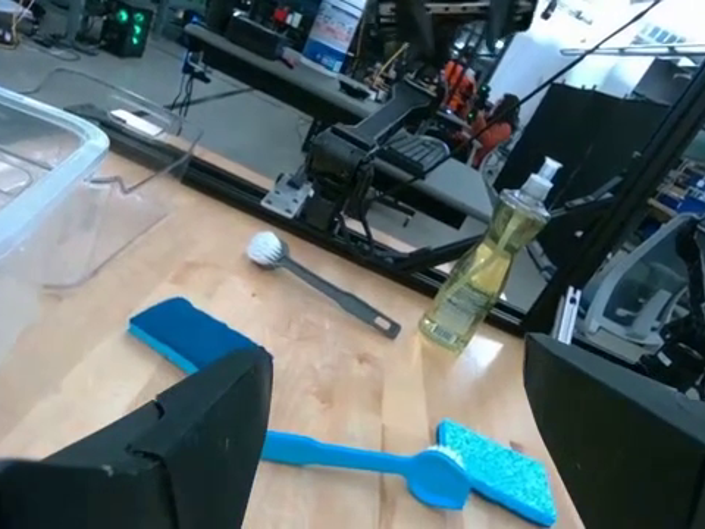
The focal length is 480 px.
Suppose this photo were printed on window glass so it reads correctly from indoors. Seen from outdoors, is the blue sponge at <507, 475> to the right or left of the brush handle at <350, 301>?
Left
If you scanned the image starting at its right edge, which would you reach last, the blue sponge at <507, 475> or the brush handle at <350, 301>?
The brush handle
